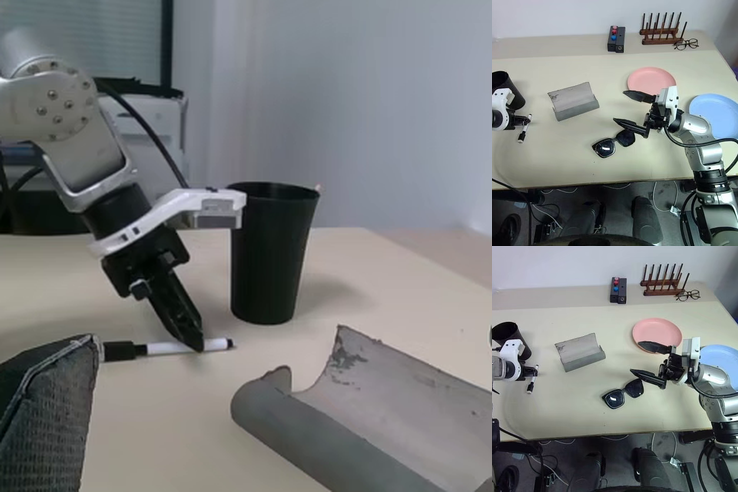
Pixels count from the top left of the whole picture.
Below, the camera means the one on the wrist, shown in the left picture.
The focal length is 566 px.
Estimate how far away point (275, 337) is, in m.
0.493
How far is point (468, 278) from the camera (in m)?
0.686
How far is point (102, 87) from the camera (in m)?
0.420
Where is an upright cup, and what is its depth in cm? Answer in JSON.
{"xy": [269, 252], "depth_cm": 47.0}
